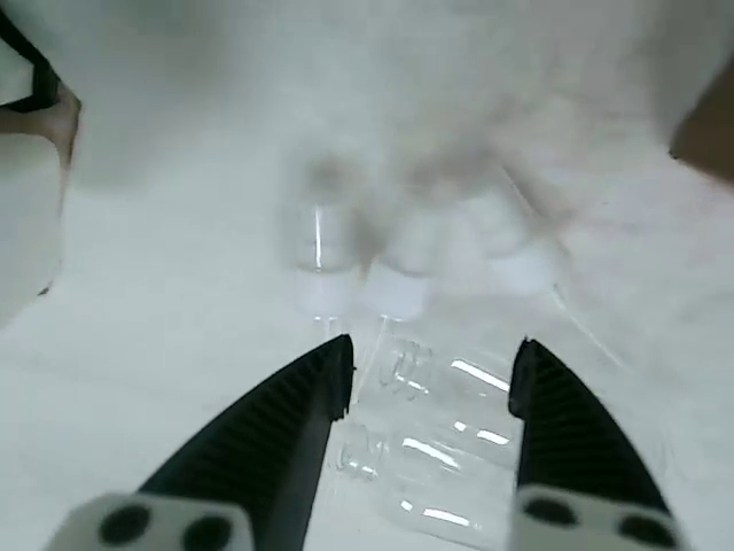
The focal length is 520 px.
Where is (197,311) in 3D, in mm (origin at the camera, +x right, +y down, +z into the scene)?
(-68, 14, 196)

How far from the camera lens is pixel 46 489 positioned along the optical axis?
229 mm

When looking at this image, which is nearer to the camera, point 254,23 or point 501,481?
point 254,23

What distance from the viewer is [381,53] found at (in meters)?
0.155

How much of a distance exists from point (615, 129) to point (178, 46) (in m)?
0.142

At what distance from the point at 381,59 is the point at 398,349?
111mm

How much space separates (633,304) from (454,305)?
76 millimetres

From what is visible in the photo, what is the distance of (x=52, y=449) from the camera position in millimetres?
218

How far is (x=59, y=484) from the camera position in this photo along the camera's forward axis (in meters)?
0.229

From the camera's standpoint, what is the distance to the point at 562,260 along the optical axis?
0.646 ft

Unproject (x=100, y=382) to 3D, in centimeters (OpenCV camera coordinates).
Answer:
(-10.9, 4.2, 20.5)

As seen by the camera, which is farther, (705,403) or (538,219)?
(705,403)

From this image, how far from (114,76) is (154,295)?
75 mm

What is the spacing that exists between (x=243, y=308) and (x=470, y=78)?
11.5cm

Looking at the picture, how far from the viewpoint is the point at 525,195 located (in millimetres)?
186

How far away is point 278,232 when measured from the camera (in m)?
0.183

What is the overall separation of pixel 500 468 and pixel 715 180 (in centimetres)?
15.7

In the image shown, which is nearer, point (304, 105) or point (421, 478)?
point (304, 105)

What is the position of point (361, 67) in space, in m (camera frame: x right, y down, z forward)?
(-0.005, -0.063, 0.157)

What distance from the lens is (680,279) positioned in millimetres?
212

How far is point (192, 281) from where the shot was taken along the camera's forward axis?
7.43 inches
